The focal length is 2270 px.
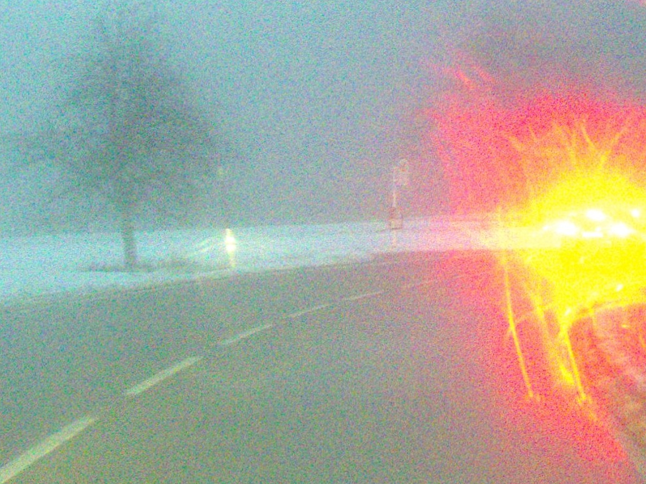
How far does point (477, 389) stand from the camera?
18.5 m

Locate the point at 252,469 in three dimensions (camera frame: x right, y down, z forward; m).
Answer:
(-0.40, 1.28, 12.86)

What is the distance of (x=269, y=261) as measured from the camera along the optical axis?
158 ft

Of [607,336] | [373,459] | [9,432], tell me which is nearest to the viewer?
[373,459]

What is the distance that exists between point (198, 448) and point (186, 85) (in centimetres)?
4578

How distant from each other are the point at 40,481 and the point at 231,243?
36.0 metres

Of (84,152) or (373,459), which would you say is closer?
(373,459)

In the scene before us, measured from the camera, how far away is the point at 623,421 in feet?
53.5

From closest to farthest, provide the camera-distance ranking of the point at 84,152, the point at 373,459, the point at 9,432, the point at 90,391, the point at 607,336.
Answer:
the point at 373,459 < the point at 9,432 < the point at 90,391 < the point at 607,336 < the point at 84,152

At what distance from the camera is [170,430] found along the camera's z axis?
48.2ft

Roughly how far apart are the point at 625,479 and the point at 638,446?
1664mm

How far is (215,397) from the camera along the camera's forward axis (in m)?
17.1

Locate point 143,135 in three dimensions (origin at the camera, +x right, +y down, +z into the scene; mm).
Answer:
(-4606, -2718, 58297)

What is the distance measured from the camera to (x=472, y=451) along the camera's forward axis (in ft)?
46.2

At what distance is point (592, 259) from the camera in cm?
5480

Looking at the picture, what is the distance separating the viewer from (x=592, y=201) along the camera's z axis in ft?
180

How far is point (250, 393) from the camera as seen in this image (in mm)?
17464

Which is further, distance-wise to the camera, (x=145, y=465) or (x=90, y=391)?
(x=90, y=391)

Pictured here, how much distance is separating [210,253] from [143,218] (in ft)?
39.4

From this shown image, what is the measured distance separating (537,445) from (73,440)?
293 cm

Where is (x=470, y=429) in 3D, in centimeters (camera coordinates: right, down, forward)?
(100, 127, 1540)

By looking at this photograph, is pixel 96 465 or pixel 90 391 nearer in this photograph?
pixel 96 465

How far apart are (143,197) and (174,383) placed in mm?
42179
